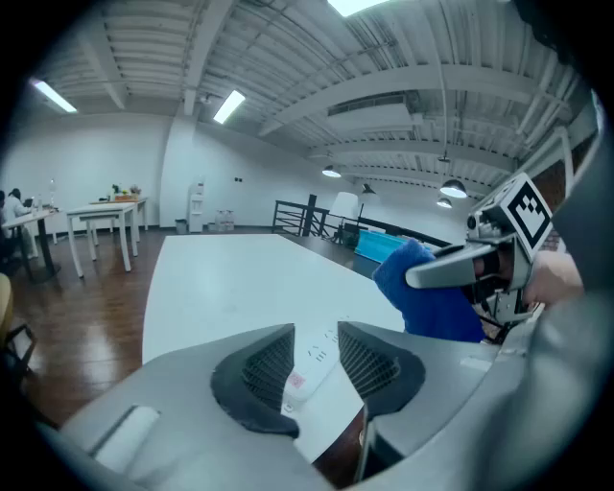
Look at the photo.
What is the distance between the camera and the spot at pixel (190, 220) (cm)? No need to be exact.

Seen from the camera, the spot at pixel (190, 220) lies at a depth of 266 cm.

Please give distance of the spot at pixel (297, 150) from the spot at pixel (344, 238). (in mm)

In the real scene, the spot at pixel (297, 150) and the spot at pixel (344, 238) are separated by 4199 mm, point to point.

